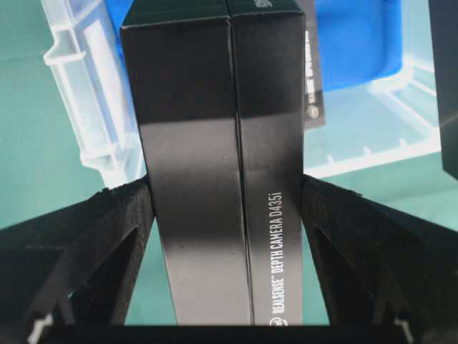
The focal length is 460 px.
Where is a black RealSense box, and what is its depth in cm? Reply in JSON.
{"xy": [177, 39], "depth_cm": 12.5}
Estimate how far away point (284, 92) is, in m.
0.14
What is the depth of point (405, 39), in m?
0.45
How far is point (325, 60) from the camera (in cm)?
44.5
